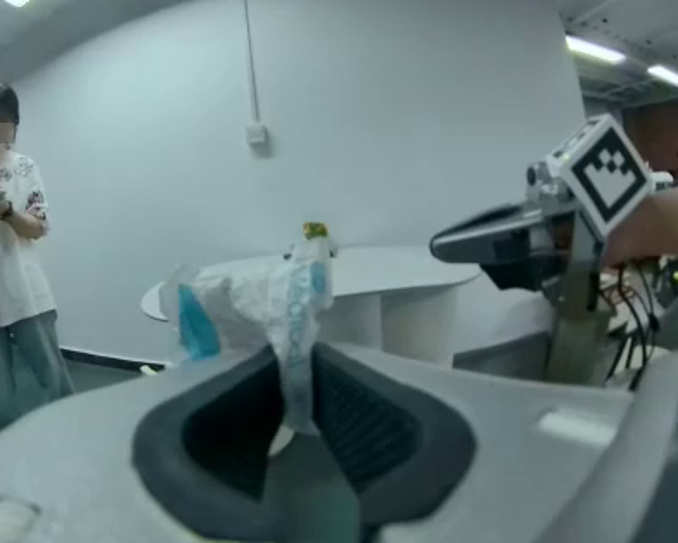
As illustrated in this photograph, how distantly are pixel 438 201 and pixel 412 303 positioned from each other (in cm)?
57.4

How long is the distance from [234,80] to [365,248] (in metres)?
0.990

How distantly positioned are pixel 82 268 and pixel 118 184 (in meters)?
0.616

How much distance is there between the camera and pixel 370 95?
1.007 metres

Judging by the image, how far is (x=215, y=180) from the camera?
1.051 m

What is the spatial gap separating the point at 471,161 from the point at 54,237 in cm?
240.6

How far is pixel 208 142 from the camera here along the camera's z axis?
991 mm

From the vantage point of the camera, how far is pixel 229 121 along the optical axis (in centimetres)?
97.3

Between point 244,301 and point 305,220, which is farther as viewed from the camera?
point 305,220

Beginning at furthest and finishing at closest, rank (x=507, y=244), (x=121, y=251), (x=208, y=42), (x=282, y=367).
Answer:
(x=121, y=251) → (x=208, y=42) → (x=507, y=244) → (x=282, y=367)

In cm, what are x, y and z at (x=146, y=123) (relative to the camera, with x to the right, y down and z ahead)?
(-93.5, -70.8, 91.3)

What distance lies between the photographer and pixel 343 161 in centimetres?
108.7

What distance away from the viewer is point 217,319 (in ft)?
0.364

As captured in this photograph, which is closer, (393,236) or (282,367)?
(282,367)

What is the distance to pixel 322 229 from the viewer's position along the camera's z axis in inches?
43.67

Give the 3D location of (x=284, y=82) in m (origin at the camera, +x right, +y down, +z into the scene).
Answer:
(-0.214, -0.838, 0.943)

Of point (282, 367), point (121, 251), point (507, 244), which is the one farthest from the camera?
point (121, 251)

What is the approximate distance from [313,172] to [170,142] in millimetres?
722

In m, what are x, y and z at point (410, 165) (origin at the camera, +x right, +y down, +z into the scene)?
(0.339, -0.467, 1.121)

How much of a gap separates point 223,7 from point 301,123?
2.472 ft

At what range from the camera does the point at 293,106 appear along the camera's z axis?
985 millimetres

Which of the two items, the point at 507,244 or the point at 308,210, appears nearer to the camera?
the point at 507,244

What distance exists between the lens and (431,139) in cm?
109.5
